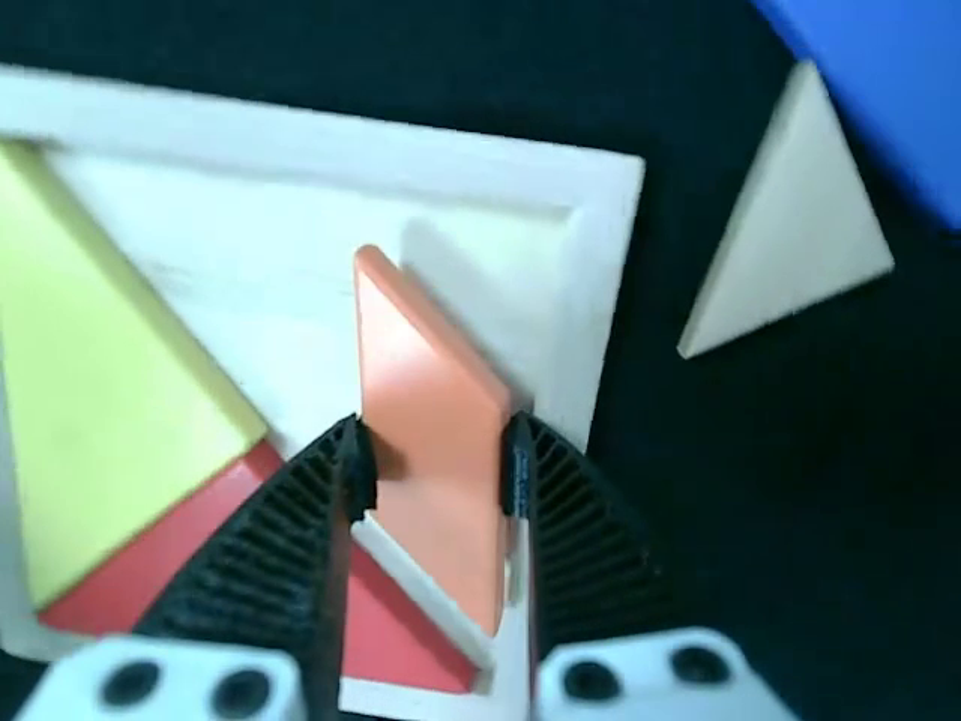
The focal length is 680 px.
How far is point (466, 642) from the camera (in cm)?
16.3
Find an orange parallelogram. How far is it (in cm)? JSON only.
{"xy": [424, 353], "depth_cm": 12.3}
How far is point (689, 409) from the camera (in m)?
0.133
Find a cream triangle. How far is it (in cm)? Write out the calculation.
Position in the image: (789, 226)
Opposite edges: (736, 205), (891, 269)
Span in the image = √((891 - 736)² + (269 - 205)²) = 168 px
Real span ≈ 2.8 cm
Depth = focal length × real span / span in the image = 680 × 2.8 / 168 = 11.3 cm
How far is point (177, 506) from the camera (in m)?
0.153
